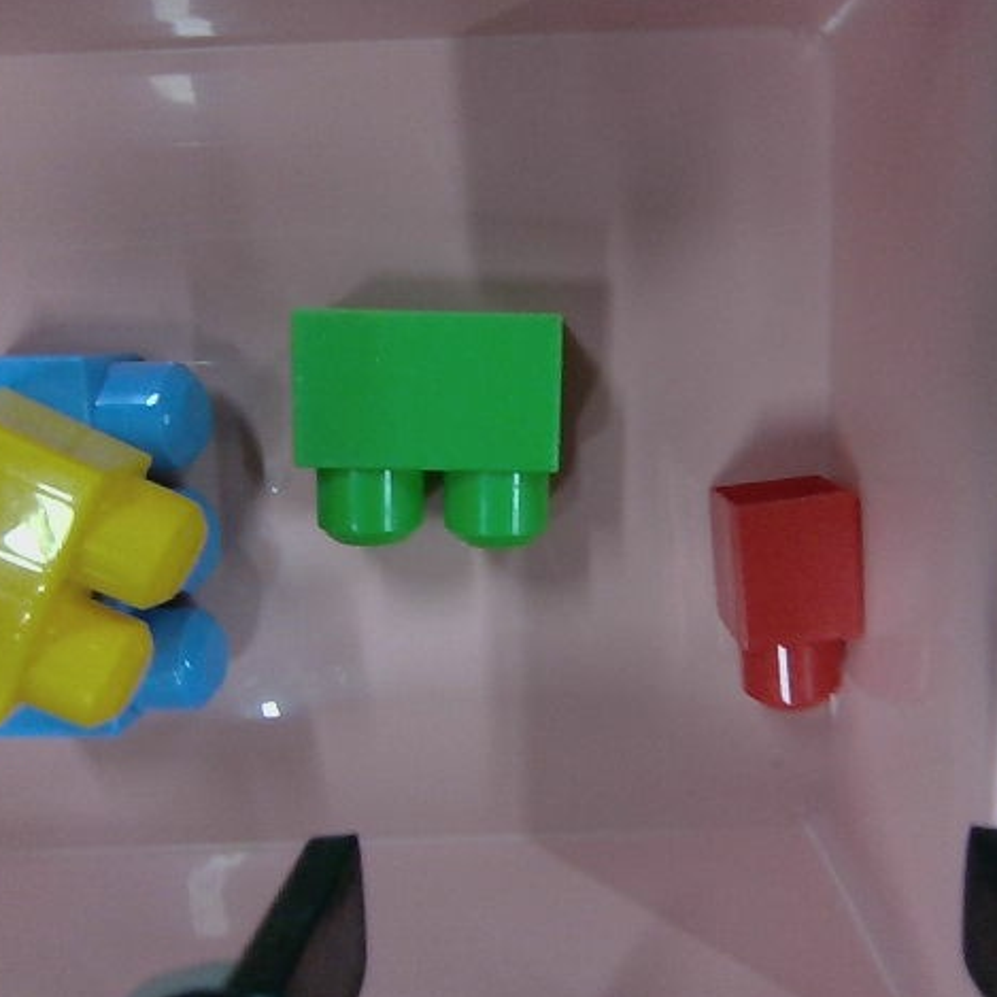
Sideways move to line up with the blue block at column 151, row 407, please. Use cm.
Roughly 11.9 cm to the left.

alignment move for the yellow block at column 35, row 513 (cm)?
I'd say 13.4 cm to the left and 5.0 cm up.

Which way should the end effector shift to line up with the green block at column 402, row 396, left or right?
That's left.

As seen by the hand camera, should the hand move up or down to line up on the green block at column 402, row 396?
In the picture, up.

